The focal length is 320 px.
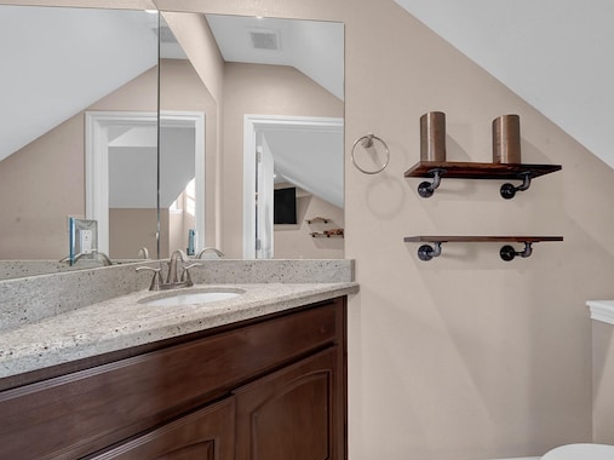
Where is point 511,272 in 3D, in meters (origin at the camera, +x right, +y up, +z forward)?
(0.98, -0.20, 1.44)

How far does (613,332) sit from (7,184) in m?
2.27

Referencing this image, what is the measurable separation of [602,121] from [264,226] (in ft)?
5.11

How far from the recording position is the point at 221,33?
5.05 ft

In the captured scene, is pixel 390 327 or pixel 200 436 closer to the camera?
pixel 200 436

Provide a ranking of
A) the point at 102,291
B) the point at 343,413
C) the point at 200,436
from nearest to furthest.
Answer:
1. the point at 200,436
2. the point at 102,291
3. the point at 343,413

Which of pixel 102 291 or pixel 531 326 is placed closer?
pixel 102 291

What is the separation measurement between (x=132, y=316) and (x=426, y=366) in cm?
122

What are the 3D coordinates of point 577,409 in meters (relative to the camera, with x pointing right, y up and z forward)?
(1.30, -0.86, 1.41)

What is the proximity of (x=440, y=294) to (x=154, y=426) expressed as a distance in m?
1.20

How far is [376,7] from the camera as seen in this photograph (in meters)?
1.49

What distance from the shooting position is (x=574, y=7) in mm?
1086

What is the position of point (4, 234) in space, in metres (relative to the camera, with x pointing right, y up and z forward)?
(-0.78, -0.01, 0.90)

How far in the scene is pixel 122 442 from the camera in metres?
0.73

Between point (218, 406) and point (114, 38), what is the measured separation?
1.35 m

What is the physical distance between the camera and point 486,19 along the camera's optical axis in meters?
1.31

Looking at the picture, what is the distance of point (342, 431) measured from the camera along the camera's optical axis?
4.51ft

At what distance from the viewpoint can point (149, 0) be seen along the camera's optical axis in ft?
4.78

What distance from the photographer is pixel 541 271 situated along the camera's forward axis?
1434mm

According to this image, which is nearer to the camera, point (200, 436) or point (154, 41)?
point (200, 436)

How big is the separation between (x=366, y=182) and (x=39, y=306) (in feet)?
3.96

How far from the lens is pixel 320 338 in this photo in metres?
1.26

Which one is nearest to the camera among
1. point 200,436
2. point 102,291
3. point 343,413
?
point 200,436
